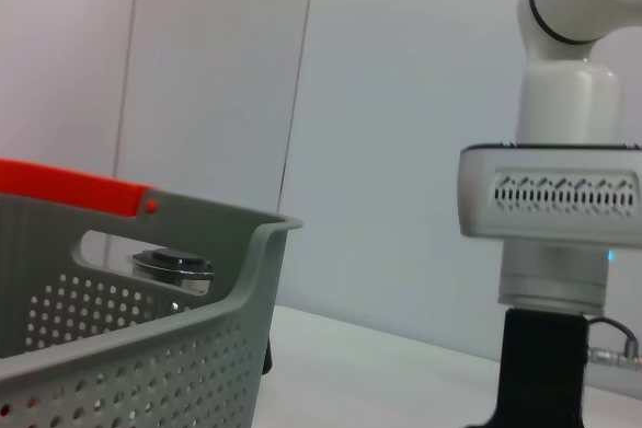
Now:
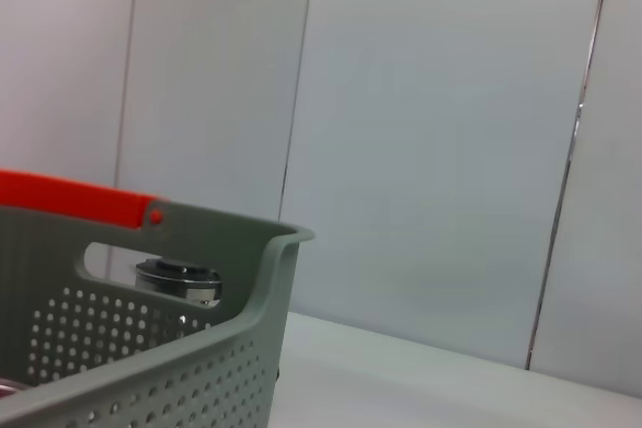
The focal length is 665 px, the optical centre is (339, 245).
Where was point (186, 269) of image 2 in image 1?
[182, 261]
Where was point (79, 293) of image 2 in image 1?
[75, 280]
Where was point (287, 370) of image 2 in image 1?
[281, 363]
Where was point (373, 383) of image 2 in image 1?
[365, 377]
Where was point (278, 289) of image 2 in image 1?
[265, 275]
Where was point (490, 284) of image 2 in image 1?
[483, 282]
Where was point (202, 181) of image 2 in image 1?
[200, 176]
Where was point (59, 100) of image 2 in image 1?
[60, 92]
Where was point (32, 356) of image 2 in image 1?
[28, 340]
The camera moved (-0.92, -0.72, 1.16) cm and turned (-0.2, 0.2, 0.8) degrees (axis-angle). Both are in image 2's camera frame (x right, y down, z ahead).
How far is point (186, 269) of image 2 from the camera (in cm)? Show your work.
In image 1: (182, 261)
Lens distortion: small
Without the rotation = (182, 261) rotated by (0.2, -0.2, -0.8) degrees = (180, 261)
Parallax in y = 261 - 269 = -8 px, too small to triangulate
Estimated depth: about 59.2 cm
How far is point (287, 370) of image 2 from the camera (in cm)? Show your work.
In image 1: (281, 363)
Lens distortion: small
Without the rotation = (281, 363) rotated by (0.2, -0.2, -0.8) degrees = (280, 361)
Parallax in y = 361 - 370 = -9 px, too small to triangulate
Estimated depth: about 72.5 cm
